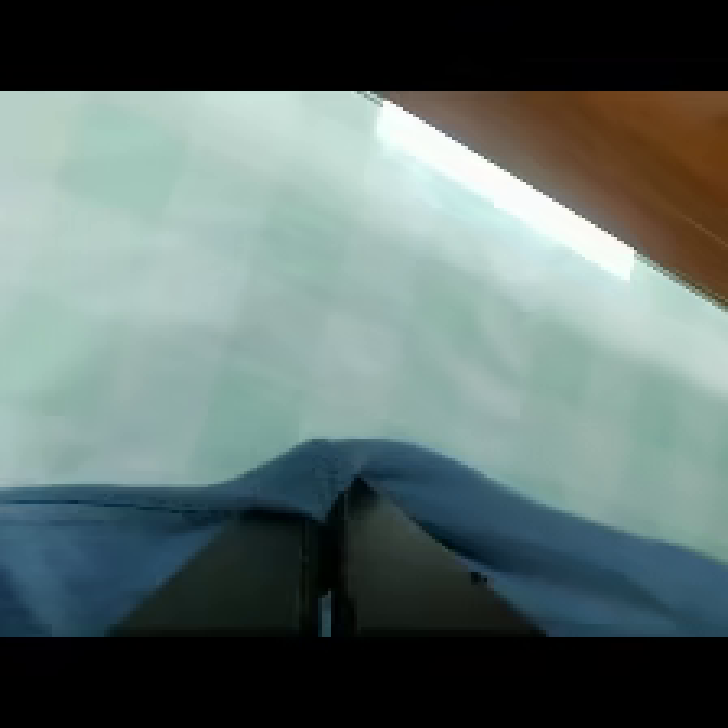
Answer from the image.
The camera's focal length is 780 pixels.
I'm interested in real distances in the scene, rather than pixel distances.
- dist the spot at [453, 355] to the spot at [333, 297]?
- 68 millimeters
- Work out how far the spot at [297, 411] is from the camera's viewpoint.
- 322 millimeters
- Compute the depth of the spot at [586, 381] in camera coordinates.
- 405 millimeters
